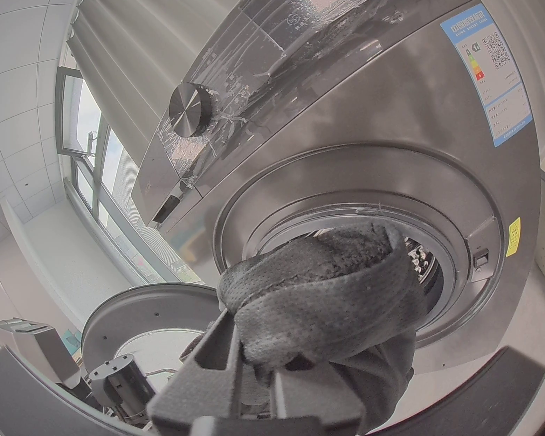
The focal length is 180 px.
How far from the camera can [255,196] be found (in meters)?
0.218

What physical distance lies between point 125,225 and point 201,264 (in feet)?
8.829

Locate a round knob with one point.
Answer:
(190, 109)

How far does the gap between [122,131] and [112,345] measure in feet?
4.163

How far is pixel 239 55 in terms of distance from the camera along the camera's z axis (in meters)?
0.123

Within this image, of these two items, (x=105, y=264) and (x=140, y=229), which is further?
(x=105, y=264)

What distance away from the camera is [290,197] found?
0.206 m

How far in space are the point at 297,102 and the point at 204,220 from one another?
210 millimetres

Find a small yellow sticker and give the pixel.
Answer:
[514,235]

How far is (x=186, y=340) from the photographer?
0.921 feet

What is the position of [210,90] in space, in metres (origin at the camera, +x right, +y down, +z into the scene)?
(-0.059, -0.127, 0.149)

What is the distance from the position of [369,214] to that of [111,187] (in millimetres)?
2868

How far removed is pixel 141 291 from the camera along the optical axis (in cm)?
27.5

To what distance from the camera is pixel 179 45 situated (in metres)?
0.518

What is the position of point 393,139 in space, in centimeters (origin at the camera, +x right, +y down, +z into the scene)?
(10.3, -6.3, 13.0)

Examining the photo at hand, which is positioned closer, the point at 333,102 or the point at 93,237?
the point at 333,102

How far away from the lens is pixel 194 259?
360mm

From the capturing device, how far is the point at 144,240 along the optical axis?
231.1 cm

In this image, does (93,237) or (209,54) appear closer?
(209,54)
